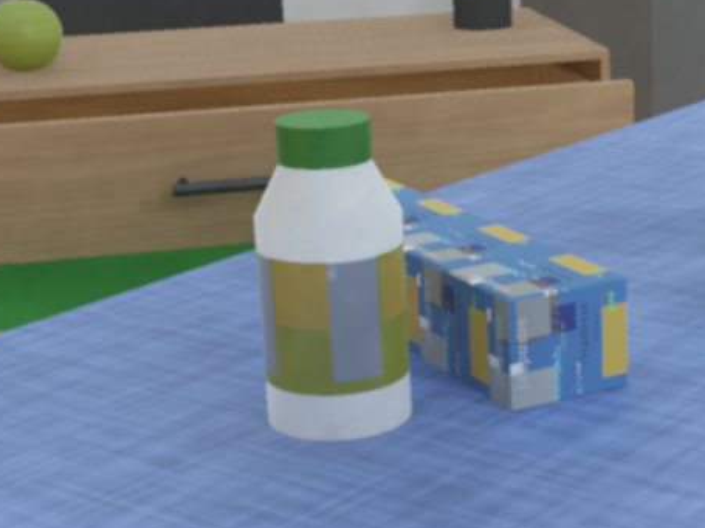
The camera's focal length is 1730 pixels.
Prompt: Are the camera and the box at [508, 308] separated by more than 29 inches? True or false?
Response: false

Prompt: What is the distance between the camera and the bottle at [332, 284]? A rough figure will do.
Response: 21 inches

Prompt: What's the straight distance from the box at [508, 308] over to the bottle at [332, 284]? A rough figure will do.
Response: 2 inches

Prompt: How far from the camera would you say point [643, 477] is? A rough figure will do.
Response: 20 inches

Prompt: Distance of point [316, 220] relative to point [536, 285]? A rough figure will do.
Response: 3 inches

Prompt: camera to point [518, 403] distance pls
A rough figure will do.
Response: 22 inches

